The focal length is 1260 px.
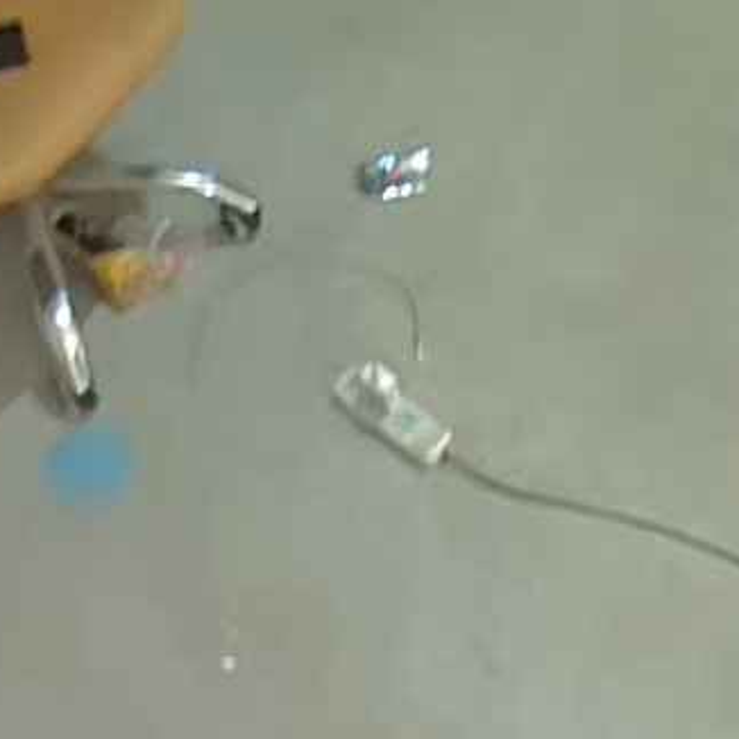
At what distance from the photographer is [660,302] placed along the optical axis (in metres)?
1.668

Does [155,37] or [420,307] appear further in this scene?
[420,307]

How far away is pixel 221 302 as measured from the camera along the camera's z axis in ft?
5.770

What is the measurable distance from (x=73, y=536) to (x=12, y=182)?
0.439 meters

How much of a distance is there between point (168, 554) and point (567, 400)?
1.797 feet

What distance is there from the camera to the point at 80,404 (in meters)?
1.676

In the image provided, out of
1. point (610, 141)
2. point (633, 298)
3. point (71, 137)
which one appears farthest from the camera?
point (610, 141)

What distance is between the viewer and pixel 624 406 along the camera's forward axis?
162.9cm

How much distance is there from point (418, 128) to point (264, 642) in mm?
840

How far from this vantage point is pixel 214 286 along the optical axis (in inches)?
69.80

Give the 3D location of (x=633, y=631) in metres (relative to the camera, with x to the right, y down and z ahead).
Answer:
(0.314, 0.312, 1.474)

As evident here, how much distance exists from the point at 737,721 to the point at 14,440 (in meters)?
0.975

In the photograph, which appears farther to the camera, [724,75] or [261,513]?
[724,75]

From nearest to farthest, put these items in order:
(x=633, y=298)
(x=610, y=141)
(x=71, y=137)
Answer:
(x=71, y=137)
(x=633, y=298)
(x=610, y=141)

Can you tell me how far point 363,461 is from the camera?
5.171ft

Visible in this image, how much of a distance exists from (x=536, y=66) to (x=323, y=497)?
84.8 centimetres

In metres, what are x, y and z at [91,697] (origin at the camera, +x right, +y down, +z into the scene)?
(-0.323, 0.382, 1.473)

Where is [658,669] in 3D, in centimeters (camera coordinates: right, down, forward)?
(32.8, 34.1, 140.1)

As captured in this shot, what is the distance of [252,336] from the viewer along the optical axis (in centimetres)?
172.9

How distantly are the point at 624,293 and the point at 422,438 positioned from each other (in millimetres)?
350

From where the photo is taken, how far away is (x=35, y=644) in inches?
60.02

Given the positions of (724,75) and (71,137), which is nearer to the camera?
(71,137)

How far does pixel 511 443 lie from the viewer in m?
1.637
